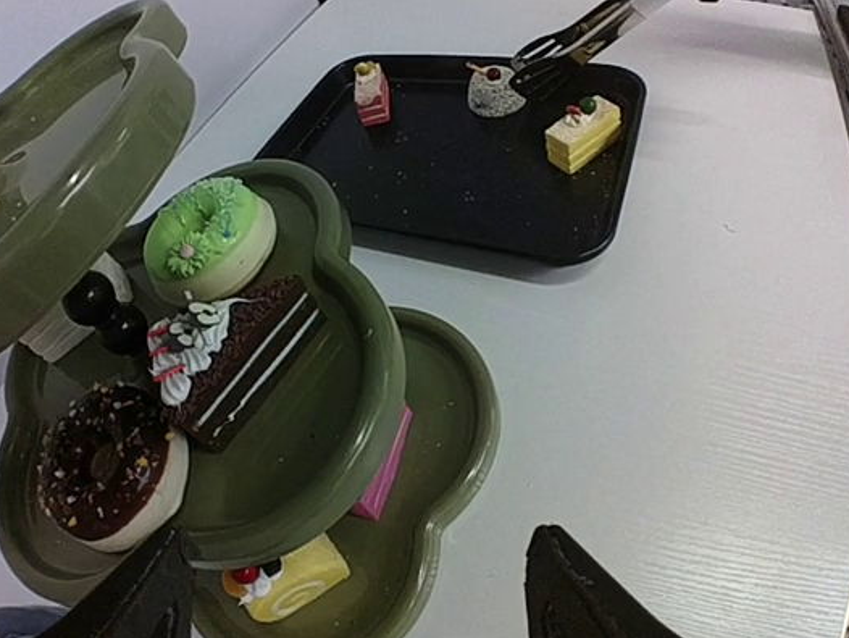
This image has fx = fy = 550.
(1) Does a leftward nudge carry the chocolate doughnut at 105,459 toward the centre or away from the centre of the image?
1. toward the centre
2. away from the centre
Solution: 2
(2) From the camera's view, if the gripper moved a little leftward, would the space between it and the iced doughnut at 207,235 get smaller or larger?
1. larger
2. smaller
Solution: 2
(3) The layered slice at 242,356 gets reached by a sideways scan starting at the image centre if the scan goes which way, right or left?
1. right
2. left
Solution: 2
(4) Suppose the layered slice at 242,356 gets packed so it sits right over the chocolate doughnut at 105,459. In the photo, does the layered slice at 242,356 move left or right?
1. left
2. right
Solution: 1
